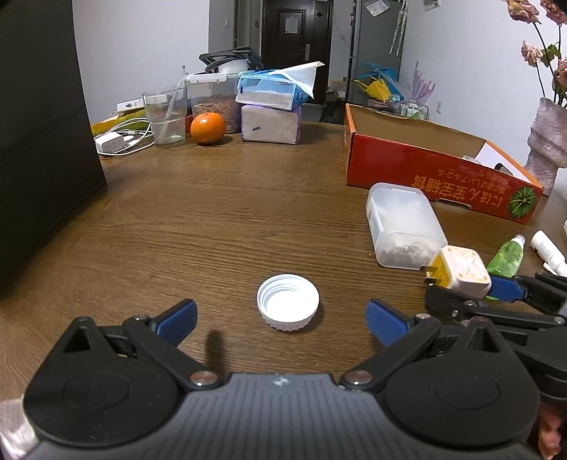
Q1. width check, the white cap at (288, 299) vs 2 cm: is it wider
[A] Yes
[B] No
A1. [A] Yes

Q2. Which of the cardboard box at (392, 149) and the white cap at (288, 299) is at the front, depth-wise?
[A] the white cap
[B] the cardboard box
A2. [A] the white cap

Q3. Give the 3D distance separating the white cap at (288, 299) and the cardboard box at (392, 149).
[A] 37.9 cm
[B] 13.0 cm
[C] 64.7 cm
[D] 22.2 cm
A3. [D] 22.2 cm

